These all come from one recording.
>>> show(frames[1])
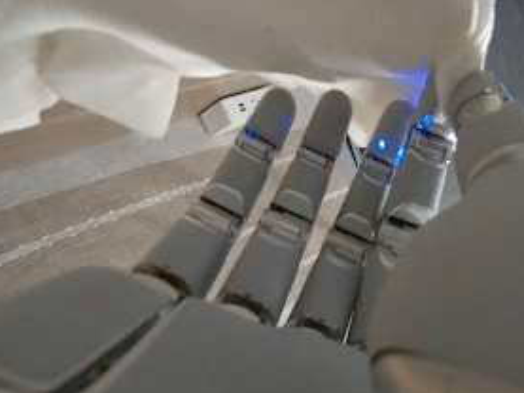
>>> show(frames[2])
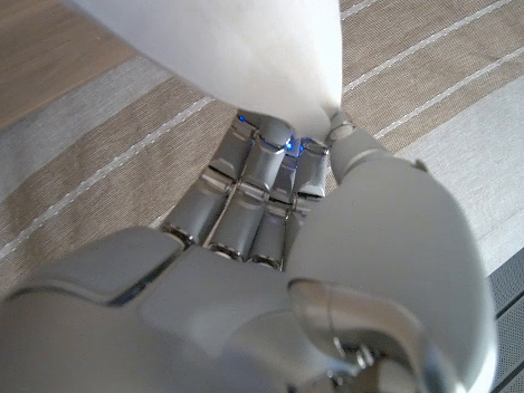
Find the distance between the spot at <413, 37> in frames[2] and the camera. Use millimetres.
roughly 474 millimeters
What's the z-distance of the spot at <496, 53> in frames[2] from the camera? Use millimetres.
roughly 510 millimeters
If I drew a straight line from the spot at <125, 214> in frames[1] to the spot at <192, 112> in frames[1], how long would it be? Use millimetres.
roughly 219 millimeters
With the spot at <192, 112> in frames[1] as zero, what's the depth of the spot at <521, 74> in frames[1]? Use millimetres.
roughly 814 millimeters
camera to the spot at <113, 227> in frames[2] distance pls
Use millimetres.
roughly 454 millimeters
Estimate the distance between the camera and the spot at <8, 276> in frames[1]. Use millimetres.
roughly 616 millimeters
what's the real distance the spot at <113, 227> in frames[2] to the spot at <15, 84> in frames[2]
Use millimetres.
roughly 212 millimeters
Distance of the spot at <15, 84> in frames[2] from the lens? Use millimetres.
roughly 326 millimeters
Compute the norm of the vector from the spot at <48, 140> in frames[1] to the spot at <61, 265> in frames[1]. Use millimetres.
roughly 161 millimeters
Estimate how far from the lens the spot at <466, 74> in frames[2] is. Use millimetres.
roughly 507 millimeters
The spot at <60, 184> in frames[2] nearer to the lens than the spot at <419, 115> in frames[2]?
yes
